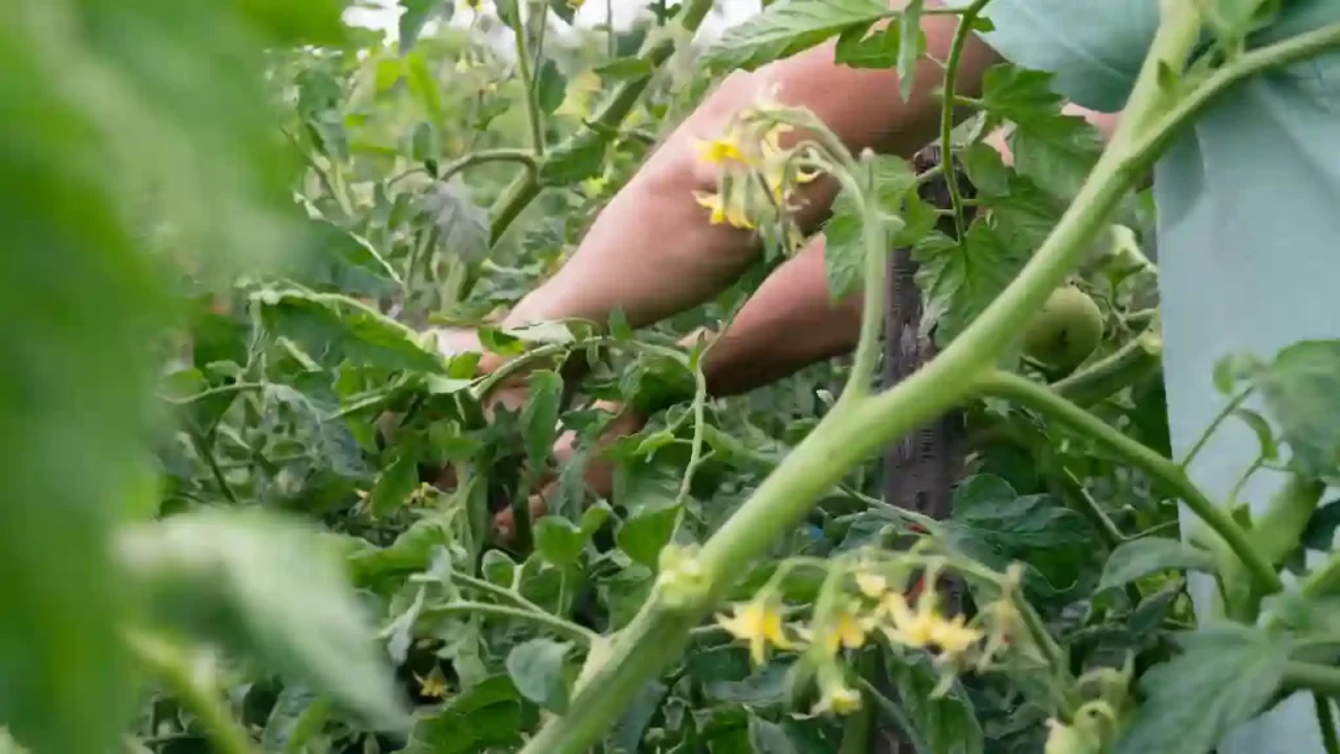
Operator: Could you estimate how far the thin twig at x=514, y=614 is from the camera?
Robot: 0.830 m
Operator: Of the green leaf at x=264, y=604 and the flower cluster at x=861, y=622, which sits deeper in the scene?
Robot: the flower cluster
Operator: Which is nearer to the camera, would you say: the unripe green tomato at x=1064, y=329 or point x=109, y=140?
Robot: point x=109, y=140
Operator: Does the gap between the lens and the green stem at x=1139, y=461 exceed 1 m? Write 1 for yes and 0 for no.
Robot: 0
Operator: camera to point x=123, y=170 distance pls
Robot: 0.389 m
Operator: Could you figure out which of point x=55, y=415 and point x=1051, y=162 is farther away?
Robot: point x=1051, y=162
